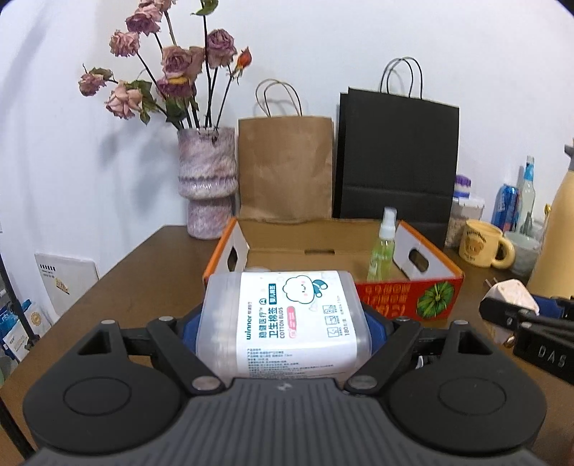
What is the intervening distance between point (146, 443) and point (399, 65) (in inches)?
28.16

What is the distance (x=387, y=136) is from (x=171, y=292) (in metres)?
0.479

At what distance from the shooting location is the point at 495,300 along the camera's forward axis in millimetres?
155

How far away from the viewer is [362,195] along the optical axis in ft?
1.688

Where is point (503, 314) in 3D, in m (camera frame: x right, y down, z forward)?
(0.158, 0.055, 0.141)

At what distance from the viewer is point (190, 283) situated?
0.407 m

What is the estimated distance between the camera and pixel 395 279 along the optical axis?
42.8 centimetres

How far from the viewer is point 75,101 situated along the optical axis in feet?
1.819

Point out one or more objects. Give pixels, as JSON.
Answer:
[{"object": "swab box", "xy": [287, 318]}]

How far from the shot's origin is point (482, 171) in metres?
0.576

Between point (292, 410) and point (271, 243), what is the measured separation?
464 millimetres

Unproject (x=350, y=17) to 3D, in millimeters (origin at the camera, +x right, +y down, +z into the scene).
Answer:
(155, -529, 458)

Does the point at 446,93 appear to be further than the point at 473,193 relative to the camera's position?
No

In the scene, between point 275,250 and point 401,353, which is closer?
point 401,353

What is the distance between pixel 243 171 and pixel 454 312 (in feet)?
1.632

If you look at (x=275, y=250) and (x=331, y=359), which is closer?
(x=331, y=359)

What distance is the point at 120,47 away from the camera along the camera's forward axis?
352mm

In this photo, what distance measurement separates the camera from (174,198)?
26.07 inches
